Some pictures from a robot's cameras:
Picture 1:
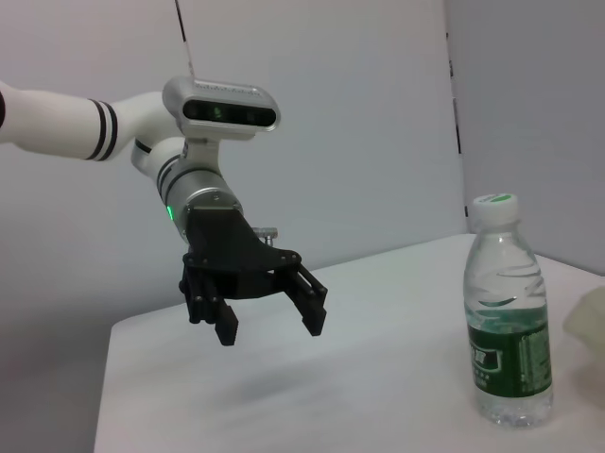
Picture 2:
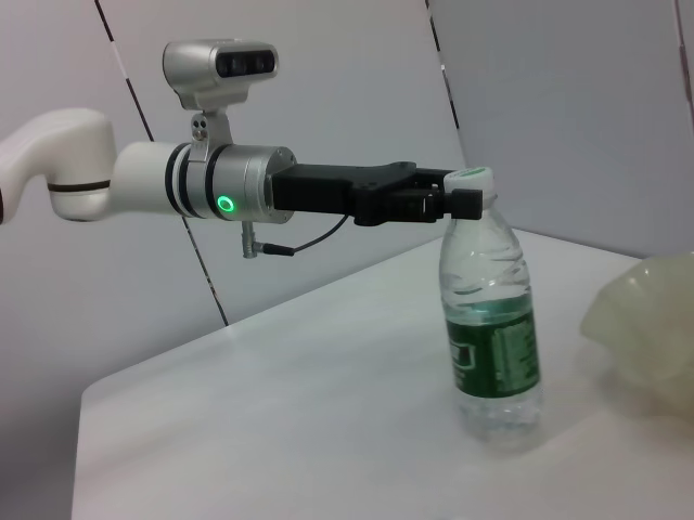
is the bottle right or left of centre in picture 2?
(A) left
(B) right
B
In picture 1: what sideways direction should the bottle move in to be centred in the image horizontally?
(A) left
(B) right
A
